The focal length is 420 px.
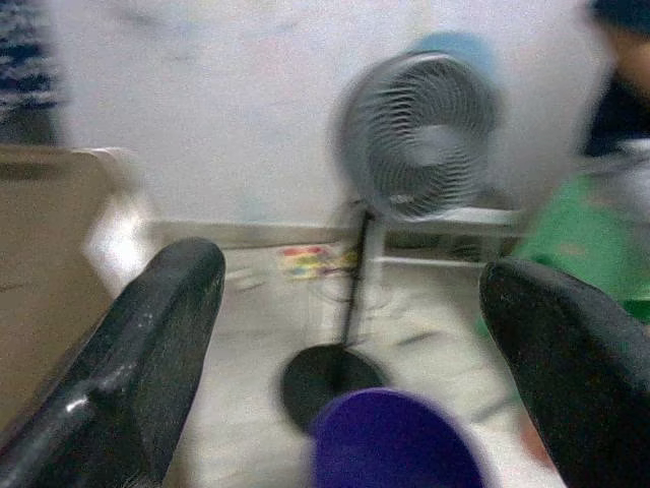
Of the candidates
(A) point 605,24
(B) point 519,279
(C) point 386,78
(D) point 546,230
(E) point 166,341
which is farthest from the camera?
(D) point 546,230

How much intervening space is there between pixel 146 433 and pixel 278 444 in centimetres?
91.5

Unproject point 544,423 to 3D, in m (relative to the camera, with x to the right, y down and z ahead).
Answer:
(0.041, 0.034, 0.078)

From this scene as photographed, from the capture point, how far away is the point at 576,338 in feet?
0.222

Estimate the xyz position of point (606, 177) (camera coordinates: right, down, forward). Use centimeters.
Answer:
(59.3, -14.2, 86.9)

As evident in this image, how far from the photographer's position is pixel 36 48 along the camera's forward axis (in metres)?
0.907

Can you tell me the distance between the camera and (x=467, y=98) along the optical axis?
24.02 inches

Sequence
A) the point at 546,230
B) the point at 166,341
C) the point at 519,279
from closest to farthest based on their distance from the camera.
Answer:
1. the point at 166,341
2. the point at 519,279
3. the point at 546,230

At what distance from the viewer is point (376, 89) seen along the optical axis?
56.1 centimetres

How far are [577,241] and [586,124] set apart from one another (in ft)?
0.869

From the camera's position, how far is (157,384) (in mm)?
64

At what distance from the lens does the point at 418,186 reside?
2.099ft

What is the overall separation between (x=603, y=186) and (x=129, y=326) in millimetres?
1029

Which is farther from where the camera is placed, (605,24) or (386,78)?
(605,24)

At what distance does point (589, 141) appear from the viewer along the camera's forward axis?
90.6 cm

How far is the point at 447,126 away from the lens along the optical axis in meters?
0.612

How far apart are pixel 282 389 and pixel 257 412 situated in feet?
0.243

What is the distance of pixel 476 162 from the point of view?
651 mm

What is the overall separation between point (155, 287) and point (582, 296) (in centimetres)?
7.6

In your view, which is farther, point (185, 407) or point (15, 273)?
point (15, 273)

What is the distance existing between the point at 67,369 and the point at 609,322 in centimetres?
8.2

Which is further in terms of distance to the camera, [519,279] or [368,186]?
[368,186]

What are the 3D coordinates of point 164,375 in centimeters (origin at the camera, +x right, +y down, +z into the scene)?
(-2.6, 2.1, 6.5)
